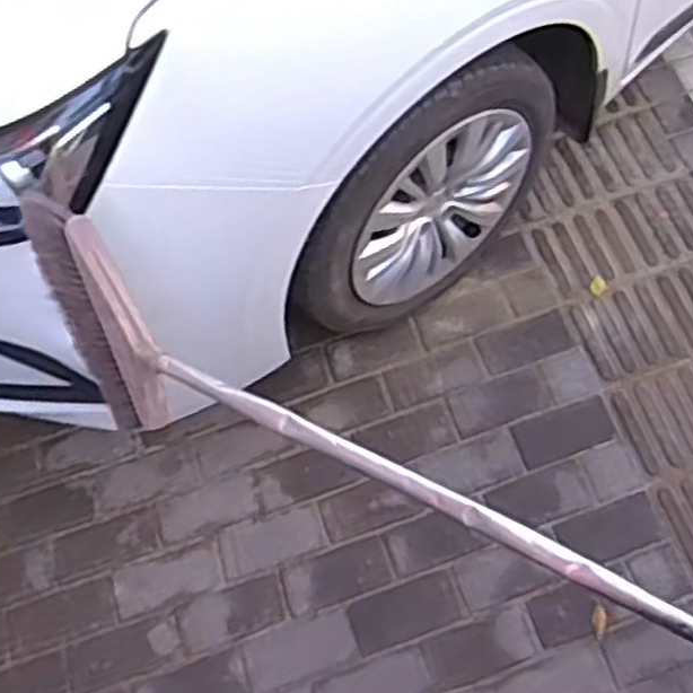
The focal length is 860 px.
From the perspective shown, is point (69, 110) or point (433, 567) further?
point (433, 567)

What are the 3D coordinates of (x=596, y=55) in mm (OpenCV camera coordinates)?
(427, -496, 1412)

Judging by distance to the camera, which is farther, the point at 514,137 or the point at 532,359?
the point at 532,359

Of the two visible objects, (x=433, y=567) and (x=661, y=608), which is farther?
(x=433, y=567)

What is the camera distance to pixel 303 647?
5.100 feet

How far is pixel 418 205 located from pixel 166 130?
0.541 meters

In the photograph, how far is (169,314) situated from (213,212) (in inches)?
5.88

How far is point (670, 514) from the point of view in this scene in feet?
5.033

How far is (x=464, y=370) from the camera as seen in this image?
66.44 inches

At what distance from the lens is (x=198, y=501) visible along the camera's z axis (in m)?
1.671

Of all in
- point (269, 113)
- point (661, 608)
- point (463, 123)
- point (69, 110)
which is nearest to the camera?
point (661, 608)

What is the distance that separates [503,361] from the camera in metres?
1.683

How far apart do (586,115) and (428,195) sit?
384mm

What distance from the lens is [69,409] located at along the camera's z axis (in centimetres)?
143.4

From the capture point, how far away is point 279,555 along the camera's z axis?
161.9cm

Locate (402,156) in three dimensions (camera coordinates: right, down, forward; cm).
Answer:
(8.7, -29.5, 131.1)

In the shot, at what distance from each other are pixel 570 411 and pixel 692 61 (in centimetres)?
89.6

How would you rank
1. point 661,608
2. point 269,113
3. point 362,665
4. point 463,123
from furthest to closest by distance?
point 362,665, point 463,123, point 269,113, point 661,608

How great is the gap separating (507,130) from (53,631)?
1.193 meters

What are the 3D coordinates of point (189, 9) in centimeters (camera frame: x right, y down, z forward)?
(-18.3, -39.2, 98.9)

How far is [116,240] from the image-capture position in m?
1.073

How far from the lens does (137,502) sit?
167.8 cm

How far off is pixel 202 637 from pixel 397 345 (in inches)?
25.15
